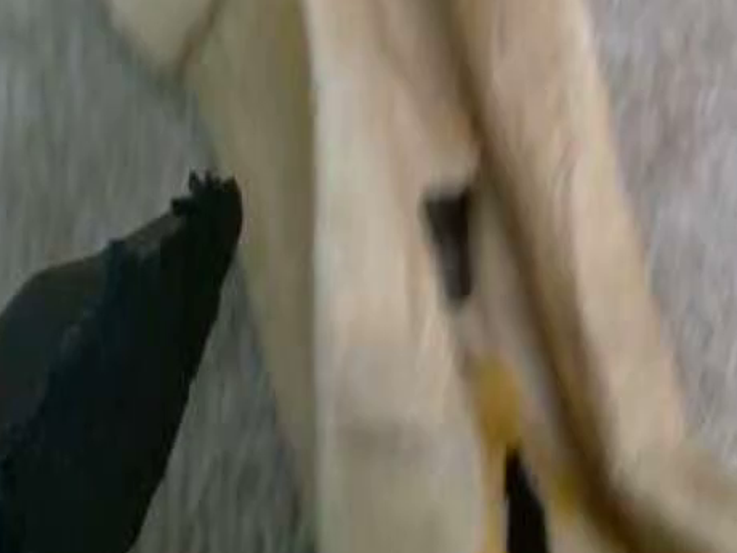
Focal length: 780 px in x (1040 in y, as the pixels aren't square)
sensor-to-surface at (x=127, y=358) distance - 4 in.
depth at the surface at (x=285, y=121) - 5 in.
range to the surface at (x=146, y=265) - 4 in.
